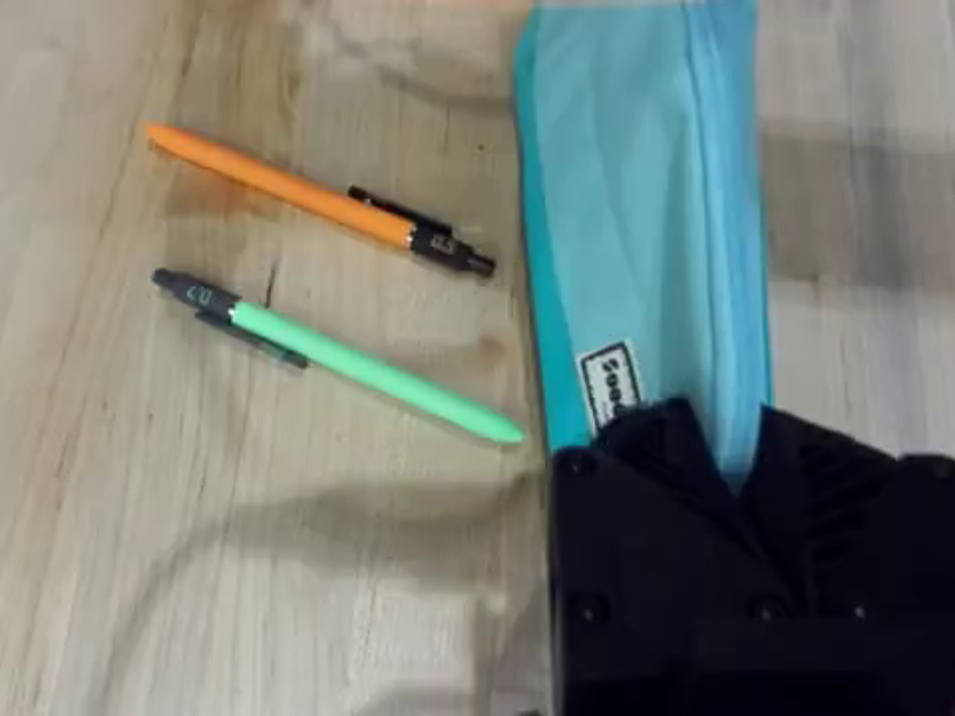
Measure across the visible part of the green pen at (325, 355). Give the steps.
True size ≈ 14.6 cm
Edge pixels: (153, 279), (520, 443)
Size in pixels = √((520 - 153)² + (443 - 279)²) = 402 px
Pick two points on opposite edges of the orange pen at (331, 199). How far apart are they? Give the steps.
True size ≈ 14.5 cm
Edge pixels: (148, 126), (495, 265)
Size in pixels = √((495 - 148)² + (265 - 126)²) = 374 px
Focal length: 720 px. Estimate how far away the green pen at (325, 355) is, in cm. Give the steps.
Distance from the camera = focal length · true size / size in pixels = 720 · 14.6 / 402 = 26.1 cm
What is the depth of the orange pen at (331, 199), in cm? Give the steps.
Distance from the camera = focal length · true size / size in pixels = 720 · 14.5 / 374 = 27.9 cm
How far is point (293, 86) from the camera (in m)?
0.297
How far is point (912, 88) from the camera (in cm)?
31.6
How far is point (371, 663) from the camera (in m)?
0.237
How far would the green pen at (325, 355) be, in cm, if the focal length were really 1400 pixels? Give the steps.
Distance from the camera = focal length · true size / size in pixels = 1400 · 14.6 / 402 = 50.8 cm
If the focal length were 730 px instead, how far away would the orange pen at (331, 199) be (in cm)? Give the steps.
Distance from the camera = focal length · true size / size in pixels = 730 · 14.5 / 374 = 28.3 cm
